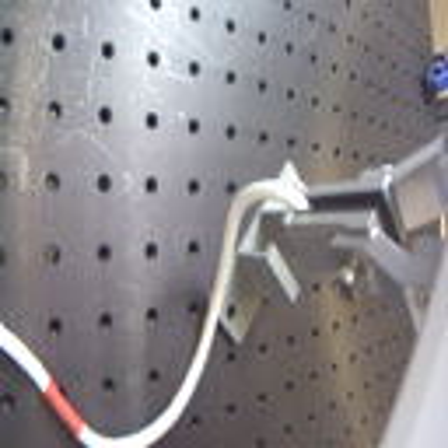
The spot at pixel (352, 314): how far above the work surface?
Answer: 0.0 cm
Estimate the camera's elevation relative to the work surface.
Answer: 16.8 cm
